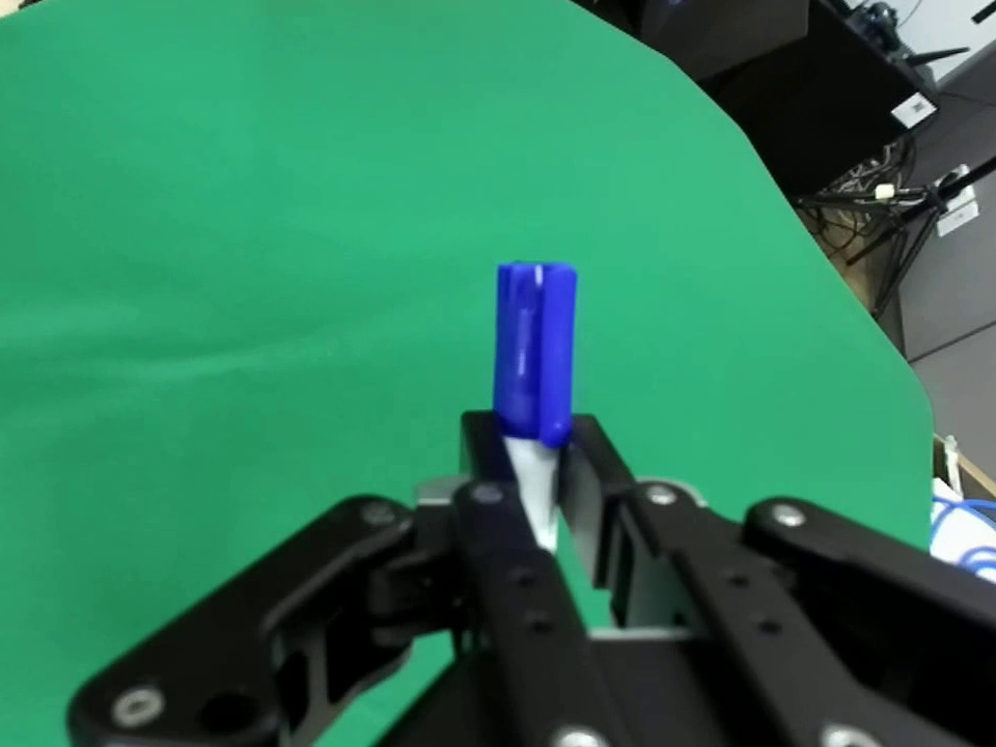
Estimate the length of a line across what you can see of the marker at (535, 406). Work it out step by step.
True span ≈ 1.6 cm
Opposite edges: (493, 405), (570, 408)
Span in the image = √((570 - 493)² + (408 - 405)²) = 77 px
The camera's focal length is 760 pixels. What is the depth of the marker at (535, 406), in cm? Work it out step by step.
Depth = focal length · true span / span in the image = 760 · 1.6 / 77 = 15.8 cm
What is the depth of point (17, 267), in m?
0.33
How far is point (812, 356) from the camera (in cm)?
62.8
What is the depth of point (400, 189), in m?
0.47
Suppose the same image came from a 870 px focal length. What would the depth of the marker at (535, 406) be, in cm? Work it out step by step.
Depth = focal length · true span / span in the image = 870 · 1.6 / 77 = 18.1 cm
